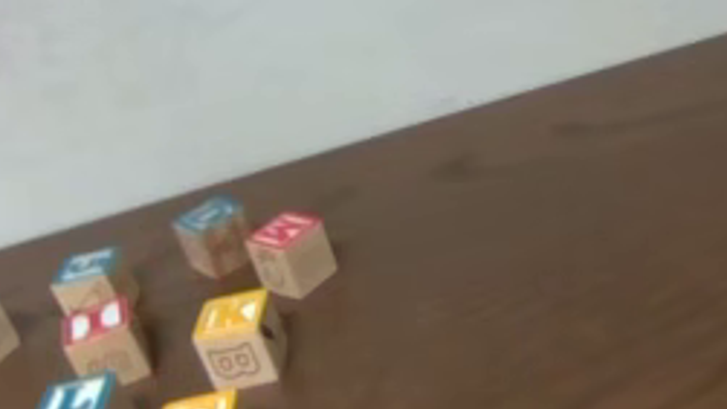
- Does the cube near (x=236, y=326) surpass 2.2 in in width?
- No
